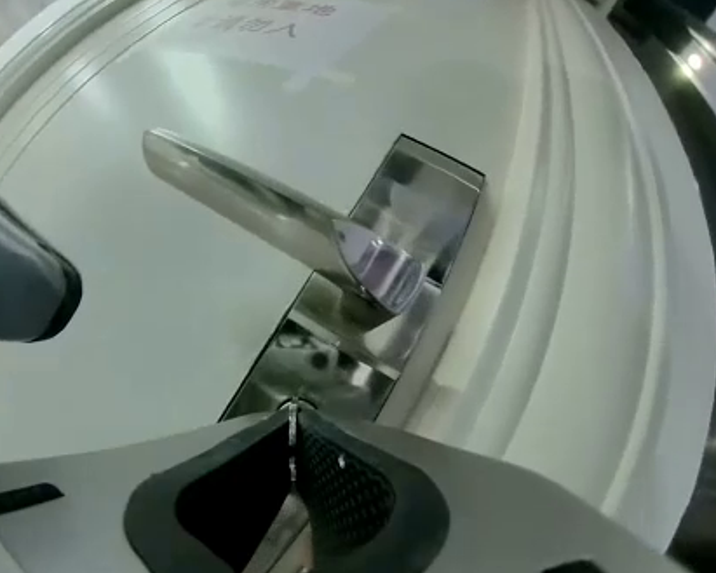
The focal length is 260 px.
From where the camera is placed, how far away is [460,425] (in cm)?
10.6

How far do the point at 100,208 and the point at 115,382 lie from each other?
138mm

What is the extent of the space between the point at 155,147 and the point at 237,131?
0.353ft

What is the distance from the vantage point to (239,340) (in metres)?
0.133

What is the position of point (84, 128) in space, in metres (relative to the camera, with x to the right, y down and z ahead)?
(-0.270, -0.173, 0.152)

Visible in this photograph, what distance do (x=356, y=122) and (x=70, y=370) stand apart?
0.917 feet

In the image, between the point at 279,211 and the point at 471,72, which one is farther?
the point at 471,72

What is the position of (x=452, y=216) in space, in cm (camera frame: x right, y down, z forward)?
(5.9, -4.3, 16.4)

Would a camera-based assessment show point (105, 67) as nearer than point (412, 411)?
No

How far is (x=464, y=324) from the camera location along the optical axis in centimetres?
14.5

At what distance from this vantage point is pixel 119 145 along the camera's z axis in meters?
0.154

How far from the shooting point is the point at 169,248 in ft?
0.459

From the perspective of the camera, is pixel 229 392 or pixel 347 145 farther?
pixel 347 145

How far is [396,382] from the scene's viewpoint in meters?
0.138

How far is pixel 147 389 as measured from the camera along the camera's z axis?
11.6cm

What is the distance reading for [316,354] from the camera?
4.94 inches

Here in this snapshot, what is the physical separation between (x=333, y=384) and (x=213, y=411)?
0.226 feet

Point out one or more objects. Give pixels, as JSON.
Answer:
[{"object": "key", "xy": [290, 410]}]
